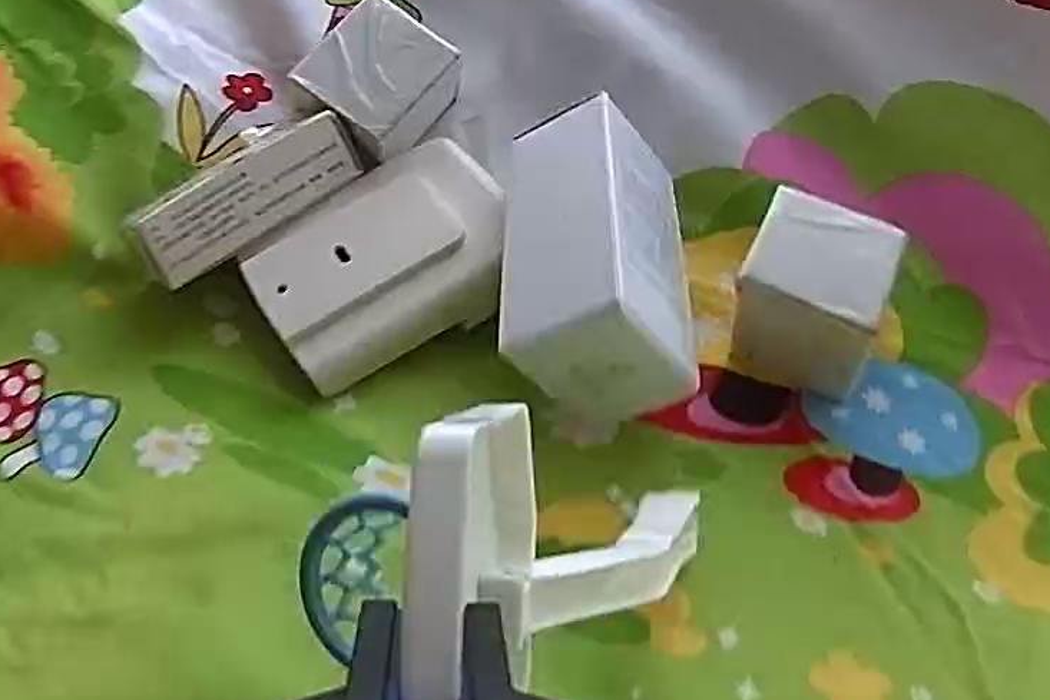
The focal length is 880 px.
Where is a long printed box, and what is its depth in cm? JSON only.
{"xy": [242, 203], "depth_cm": 26.1}
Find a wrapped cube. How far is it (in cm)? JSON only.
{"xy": [378, 72], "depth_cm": 27.1}
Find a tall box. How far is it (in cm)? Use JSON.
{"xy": [595, 258], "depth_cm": 22.3}
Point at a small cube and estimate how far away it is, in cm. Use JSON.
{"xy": [817, 285], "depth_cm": 21.2}
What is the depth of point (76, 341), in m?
0.269
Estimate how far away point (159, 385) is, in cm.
25.7
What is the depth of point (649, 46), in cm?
28.3
